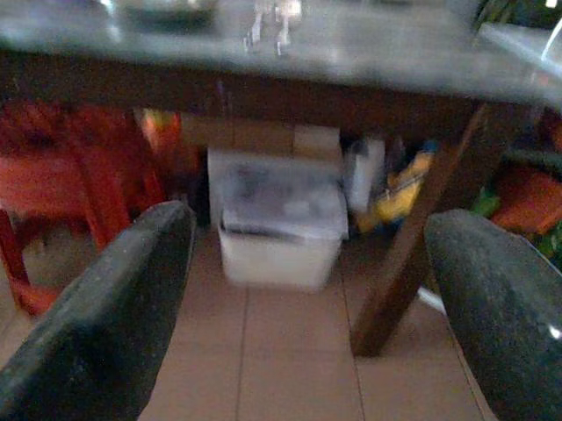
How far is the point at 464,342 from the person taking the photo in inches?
3.17

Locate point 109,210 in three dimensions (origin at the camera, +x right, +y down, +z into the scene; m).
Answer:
(-0.344, 0.008, 0.713)

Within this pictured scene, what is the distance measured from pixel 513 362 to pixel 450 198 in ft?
1.636

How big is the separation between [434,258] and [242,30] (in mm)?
397

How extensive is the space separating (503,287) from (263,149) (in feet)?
3.171

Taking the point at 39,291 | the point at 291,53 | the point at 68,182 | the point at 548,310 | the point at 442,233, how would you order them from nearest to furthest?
the point at 548,310 < the point at 442,233 < the point at 291,53 < the point at 68,182 < the point at 39,291

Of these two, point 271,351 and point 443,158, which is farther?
point 271,351

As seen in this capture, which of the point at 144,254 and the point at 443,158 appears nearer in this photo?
the point at 144,254

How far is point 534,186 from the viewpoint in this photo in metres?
0.888

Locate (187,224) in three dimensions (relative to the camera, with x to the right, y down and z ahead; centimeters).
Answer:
(-2.5, 0.5, 9.4)

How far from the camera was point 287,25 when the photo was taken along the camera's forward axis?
44.8 centimetres

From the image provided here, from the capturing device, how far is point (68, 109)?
761mm

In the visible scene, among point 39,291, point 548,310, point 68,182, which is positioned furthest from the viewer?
point 39,291

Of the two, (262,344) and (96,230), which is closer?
(96,230)

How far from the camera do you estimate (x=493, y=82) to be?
39.1 cm

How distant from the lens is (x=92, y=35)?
1.199 feet

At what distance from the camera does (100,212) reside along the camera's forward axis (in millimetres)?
704

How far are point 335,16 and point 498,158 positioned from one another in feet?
0.979

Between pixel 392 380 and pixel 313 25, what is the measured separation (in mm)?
789

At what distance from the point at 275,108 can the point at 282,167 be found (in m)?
0.592

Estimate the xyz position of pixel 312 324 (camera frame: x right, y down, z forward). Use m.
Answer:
(0.079, 0.312, 0.941)

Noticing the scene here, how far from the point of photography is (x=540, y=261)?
0.069 metres

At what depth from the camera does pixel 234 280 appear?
1.023 metres
